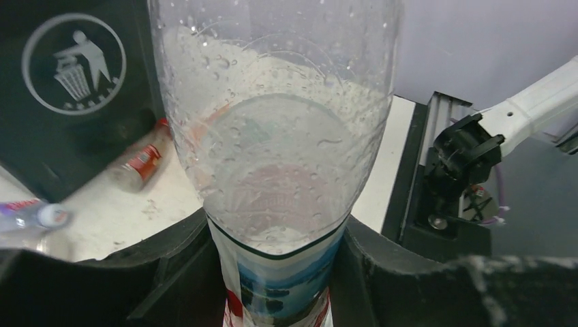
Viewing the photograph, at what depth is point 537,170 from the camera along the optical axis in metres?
0.60

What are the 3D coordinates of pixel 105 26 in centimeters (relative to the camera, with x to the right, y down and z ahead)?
(-23.6, -18.3, 37.9)

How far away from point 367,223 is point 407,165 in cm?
16.7

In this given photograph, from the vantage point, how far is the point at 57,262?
0.130ft

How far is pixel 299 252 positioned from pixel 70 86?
0.43 meters

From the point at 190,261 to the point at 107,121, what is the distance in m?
0.46

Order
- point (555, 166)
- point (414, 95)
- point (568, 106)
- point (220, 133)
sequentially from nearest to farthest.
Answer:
point (220, 133) → point (568, 106) → point (555, 166) → point (414, 95)

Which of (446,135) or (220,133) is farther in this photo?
(446,135)

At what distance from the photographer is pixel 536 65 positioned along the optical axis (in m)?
0.60

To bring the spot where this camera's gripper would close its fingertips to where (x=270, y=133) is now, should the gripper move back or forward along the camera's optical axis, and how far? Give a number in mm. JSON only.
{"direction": "back", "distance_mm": 78}

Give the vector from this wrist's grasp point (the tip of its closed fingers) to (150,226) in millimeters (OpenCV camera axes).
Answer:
(-206, 74, 302)

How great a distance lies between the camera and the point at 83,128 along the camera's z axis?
42.2 centimetres

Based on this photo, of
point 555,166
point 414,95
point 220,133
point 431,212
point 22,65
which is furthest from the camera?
point 414,95

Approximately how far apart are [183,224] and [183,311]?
0.107 feet

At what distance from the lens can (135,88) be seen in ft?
1.56

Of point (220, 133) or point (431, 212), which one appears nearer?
point (220, 133)

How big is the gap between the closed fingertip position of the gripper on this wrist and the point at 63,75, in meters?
0.37

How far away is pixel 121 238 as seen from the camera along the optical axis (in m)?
0.43

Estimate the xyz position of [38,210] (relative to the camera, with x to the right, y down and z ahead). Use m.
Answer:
(-0.350, 0.062, 0.410)

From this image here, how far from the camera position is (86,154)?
451 millimetres

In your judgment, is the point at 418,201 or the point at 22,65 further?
the point at 418,201

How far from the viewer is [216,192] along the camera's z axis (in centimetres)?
7.3

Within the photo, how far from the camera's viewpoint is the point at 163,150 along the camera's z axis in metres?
0.51

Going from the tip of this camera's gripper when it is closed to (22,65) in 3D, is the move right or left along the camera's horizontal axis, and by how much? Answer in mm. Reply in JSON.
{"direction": "left", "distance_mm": 283}

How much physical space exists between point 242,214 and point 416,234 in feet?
1.55

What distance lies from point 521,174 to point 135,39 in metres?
0.74

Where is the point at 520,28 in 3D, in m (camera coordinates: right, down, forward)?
(0.456, -0.272, 0.570)
